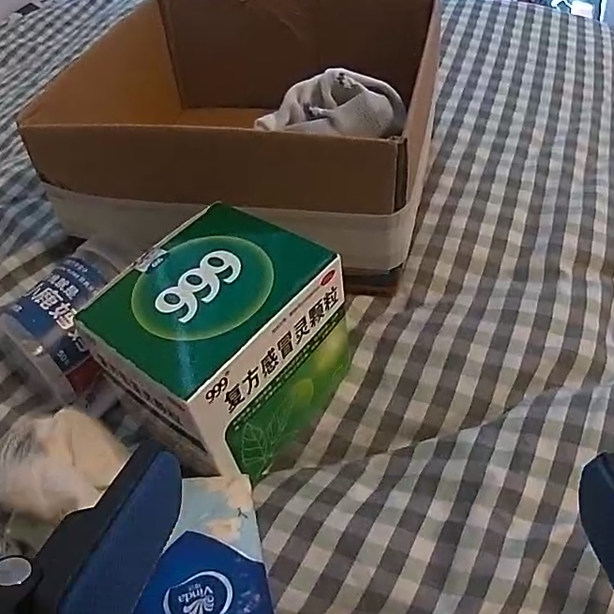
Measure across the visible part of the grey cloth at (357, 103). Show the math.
Real size ≈ 6.2 cm
Endpoints: (284, 97), (405, 107)
Size in pixels = √((405 − 284)² + (107 − 97)²) = 121 px
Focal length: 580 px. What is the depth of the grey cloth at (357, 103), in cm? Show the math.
Distance = focal length × real size / size in pixels = 580 × 6.2 / 121 = 29.7 cm
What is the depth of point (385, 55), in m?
0.396
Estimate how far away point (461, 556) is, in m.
0.216
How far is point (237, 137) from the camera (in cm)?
25.3
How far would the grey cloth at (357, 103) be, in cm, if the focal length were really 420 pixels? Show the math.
Distance = focal length × real size / size in pixels = 420 × 6.2 / 121 = 21.5 cm
